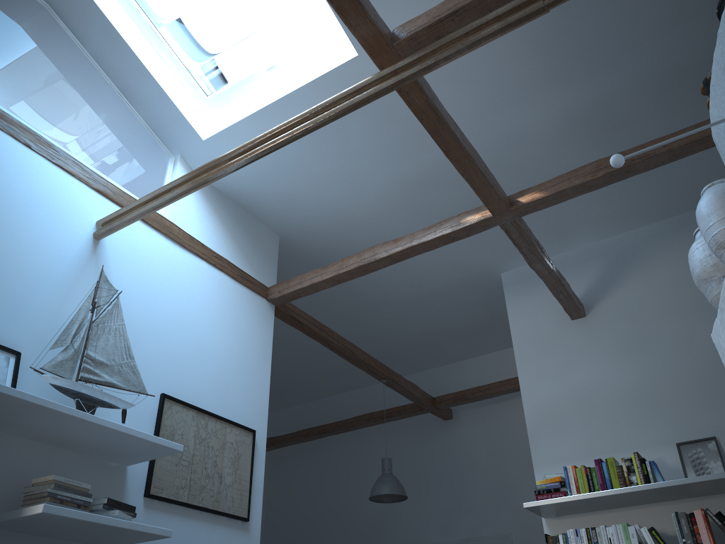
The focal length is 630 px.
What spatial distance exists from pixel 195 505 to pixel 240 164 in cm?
218

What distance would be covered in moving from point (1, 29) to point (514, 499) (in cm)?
651

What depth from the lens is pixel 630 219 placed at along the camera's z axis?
18.9 feet

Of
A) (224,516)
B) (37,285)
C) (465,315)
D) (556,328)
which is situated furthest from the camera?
(465,315)

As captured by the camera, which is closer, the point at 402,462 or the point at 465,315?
the point at 465,315

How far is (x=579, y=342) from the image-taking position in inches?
224

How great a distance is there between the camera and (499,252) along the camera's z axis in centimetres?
616

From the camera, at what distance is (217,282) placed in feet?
16.1

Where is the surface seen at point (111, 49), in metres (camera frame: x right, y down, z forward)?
(-1.81, -1.61, 4.53)

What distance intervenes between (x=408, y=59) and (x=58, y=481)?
103 inches

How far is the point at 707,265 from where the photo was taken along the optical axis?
179cm

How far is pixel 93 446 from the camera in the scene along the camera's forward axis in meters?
3.36

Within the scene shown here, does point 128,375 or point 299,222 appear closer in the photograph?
point 128,375

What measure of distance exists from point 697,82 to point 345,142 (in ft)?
8.38

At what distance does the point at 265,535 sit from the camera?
8724mm

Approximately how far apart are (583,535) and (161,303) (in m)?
3.49

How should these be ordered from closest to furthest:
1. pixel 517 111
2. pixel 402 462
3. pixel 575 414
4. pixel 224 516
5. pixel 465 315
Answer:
pixel 224 516
pixel 517 111
pixel 575 414
pixel 465 315
pixel 402 462

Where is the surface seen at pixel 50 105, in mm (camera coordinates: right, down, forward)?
(-2053, -1093, 4133)

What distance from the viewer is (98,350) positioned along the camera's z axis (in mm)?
3526

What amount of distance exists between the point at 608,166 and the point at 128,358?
10.7 ft

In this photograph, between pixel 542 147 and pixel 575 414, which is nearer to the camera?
pixel 542 147

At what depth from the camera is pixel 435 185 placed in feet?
17.4

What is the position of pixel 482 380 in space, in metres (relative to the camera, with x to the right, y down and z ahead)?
(1.52, 1.38, 7.97)
